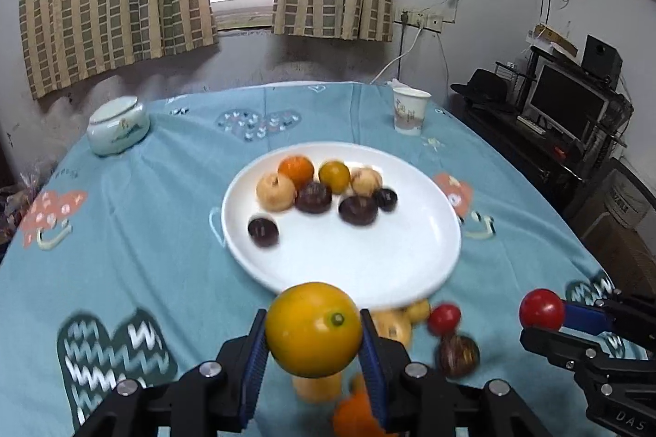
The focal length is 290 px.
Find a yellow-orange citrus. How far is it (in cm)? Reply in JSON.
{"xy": [312, 329], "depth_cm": 9.1}
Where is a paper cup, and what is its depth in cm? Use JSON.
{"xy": [410, 111], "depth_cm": 45.2}
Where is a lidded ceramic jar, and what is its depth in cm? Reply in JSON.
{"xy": [117, 124], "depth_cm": 39.3}
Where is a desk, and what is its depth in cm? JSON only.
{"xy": [163, 236], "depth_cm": 29.3}
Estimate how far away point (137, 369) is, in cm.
19.1
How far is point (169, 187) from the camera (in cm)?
35.5
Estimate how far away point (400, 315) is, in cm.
21.4
